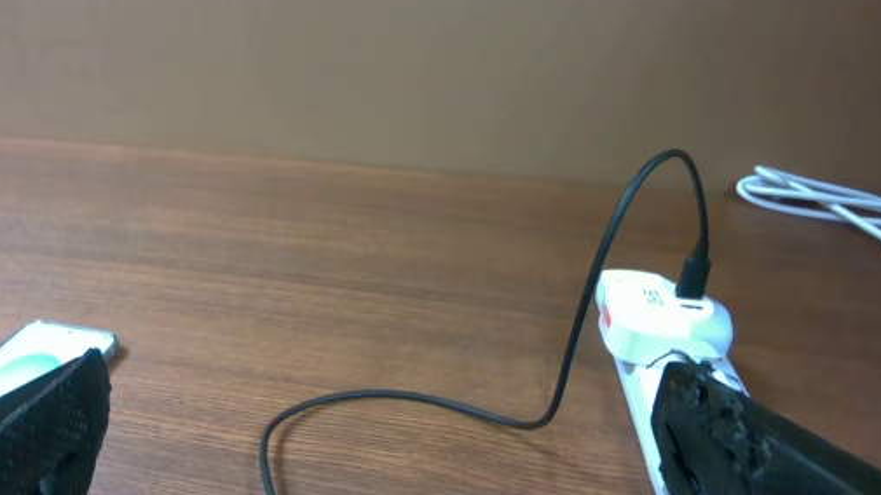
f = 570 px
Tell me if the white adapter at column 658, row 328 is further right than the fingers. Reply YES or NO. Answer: YES.
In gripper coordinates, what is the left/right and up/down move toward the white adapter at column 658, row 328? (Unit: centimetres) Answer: Right: 15.8 cm and down: 14.3 cm.
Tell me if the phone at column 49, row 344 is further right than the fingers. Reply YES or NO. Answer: NO.
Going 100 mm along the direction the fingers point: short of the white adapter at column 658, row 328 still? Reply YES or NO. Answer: YES.
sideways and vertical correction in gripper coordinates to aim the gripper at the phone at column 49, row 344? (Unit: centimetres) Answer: Left: 21.3 cm and down: 17.1 cm.
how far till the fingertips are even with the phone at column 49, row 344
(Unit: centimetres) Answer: 20.7 cm.
